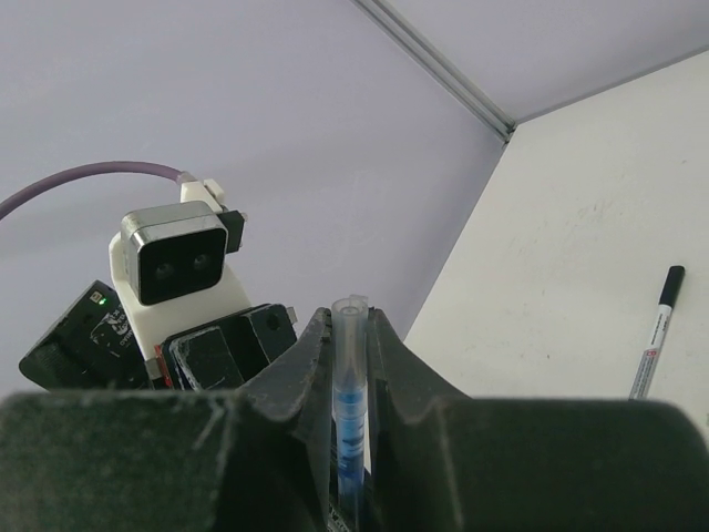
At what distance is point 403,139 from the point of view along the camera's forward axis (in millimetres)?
810

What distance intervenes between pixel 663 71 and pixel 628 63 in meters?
0.07

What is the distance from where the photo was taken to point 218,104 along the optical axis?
2.249ft

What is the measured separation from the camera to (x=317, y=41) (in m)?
0.74

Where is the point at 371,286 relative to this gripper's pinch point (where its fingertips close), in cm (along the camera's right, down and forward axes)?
(3.0, 1.4, 64.3)

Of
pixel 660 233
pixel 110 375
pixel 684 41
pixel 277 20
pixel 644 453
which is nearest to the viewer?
pixel 644 453

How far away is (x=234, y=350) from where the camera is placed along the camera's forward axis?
0.681ft

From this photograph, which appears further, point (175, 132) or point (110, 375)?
point (175, 132)

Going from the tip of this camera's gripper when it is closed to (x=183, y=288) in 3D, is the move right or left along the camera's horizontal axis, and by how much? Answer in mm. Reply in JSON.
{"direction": "left", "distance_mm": 83}

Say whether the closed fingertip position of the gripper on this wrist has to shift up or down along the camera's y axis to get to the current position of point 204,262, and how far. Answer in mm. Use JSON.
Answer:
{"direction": "up", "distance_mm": 21}

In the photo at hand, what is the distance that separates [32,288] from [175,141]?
0.957 ft

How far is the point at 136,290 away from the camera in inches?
7.66

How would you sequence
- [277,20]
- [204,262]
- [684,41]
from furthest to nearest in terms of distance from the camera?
[277,20] → [684,41] → [204,262]

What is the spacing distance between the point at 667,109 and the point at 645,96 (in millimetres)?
57

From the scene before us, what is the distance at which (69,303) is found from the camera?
61.3 centimetres

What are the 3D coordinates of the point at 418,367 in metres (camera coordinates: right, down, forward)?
(0.014, 0.022, 0.094)

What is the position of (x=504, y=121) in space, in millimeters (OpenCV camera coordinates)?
(299, -298, 865)

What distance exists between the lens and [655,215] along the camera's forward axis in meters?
0.46

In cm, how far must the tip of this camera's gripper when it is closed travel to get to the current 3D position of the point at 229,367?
7.4

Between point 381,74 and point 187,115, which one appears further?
point 381,74

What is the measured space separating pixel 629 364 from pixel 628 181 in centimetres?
24.1

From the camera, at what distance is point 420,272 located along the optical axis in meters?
0.83

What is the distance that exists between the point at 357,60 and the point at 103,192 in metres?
0.48

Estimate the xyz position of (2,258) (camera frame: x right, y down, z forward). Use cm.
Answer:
(-48.3, -1.4, 58.3)

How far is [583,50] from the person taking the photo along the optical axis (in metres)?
0.65

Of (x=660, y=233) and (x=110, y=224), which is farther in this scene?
(x=110, y=224)

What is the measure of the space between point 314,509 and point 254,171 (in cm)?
68.6
